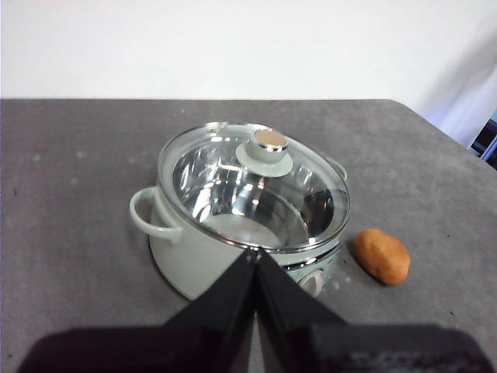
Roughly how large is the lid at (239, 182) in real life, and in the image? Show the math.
Real size ≈ 23.5 cm
Edges: (162, 151), (344, 224)
Apparent size = √((344 - 162)² + (224 - 151)²) = 196 px
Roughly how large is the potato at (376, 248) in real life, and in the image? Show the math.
Real size ≈ 9.1 cm
Edges: (360, 232), (405, 278)
Apparent size = √((405 - 360)² + (278 - 232)²) = 64 px
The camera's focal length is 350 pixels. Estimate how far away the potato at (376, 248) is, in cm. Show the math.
Distance from the camera = focal length × real size / apparent size = 350 × 9.1 / 64 = 49.8 cm
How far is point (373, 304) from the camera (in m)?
0.50
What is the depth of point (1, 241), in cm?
44.4
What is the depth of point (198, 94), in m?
0.86
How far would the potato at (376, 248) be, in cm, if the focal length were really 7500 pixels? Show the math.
Distance from the camera = focal length × real size / apparent size = 7500 × 9.1 / 64 = 1066.4 cm
